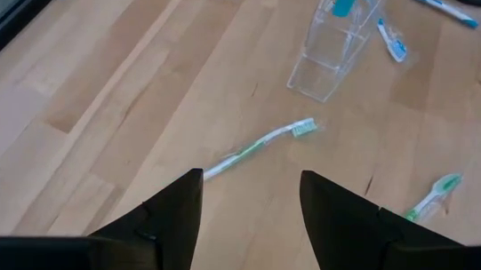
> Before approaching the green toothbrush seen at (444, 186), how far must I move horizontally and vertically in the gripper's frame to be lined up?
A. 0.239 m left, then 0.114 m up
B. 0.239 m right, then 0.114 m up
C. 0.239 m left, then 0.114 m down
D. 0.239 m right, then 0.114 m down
D
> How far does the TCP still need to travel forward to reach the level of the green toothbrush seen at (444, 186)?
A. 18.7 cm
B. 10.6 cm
A
